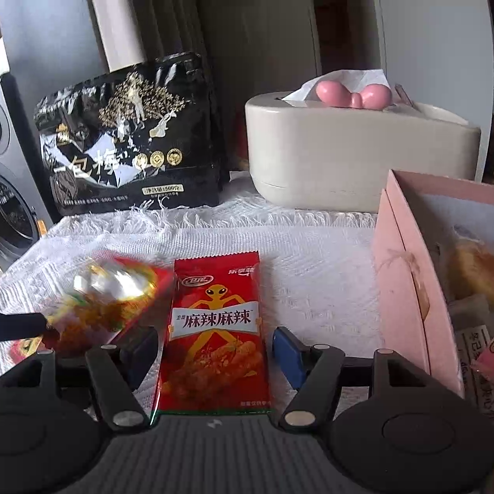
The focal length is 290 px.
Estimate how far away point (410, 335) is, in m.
0.10
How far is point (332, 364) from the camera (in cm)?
7.9
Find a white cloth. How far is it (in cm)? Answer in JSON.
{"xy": [318, 277], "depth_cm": 19.6}
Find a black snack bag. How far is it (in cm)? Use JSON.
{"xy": [129, 136], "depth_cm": 28.3}
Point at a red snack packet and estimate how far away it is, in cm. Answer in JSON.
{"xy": [213, 364], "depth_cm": 14.7}
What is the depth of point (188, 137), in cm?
26.7
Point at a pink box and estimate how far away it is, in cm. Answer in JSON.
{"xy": [420, 207], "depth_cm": 17.1}
